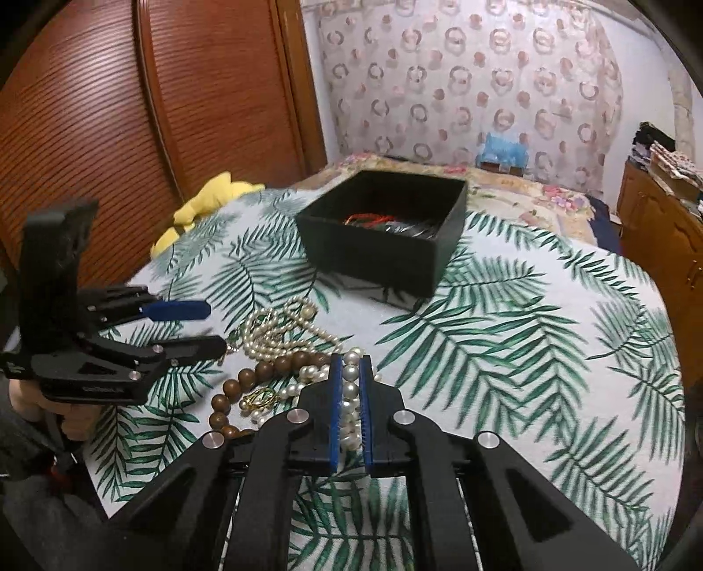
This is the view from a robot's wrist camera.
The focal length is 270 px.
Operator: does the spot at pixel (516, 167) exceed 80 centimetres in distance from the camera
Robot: yes
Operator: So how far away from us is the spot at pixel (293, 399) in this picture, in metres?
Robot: about 0.162 metres
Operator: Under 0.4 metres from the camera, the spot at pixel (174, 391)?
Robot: yes
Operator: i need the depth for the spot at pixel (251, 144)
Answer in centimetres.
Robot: about 104.5 centimetres
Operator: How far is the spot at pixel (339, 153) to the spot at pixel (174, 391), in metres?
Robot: about 2.463 metres
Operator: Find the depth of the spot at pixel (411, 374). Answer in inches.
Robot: about 6.5 inches
